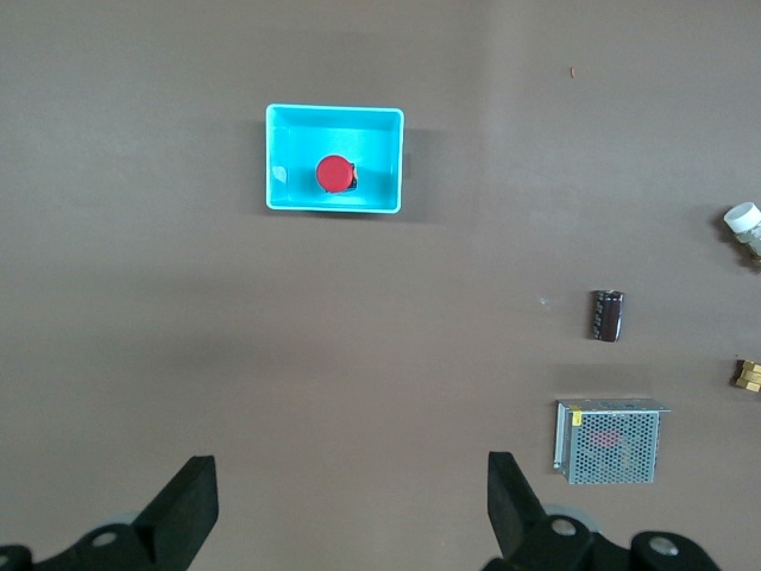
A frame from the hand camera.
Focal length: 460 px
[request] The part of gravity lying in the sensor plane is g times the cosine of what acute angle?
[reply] 82°.
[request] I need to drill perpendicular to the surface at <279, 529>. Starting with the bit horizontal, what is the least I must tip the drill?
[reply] 90°.
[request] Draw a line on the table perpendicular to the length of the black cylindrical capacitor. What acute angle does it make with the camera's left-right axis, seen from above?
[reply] 3°.
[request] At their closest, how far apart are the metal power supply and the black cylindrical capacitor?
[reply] 7.8cm.
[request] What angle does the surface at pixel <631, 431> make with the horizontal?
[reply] 2°.
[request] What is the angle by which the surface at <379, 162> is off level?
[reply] 2°.
